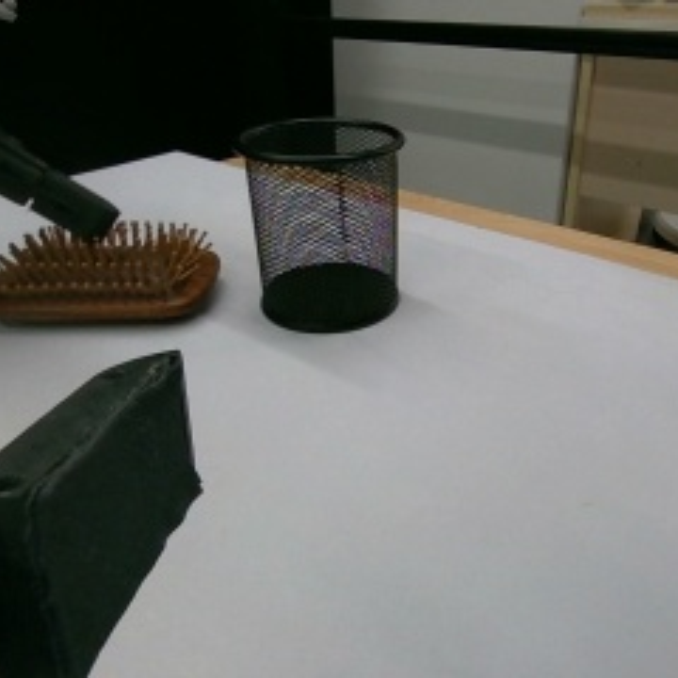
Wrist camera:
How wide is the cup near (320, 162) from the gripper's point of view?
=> 2.9 in.
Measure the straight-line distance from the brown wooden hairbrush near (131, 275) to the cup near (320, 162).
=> 5.6 in.
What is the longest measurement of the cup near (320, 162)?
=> 4.9 in.
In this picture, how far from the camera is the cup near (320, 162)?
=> 11.4 in.
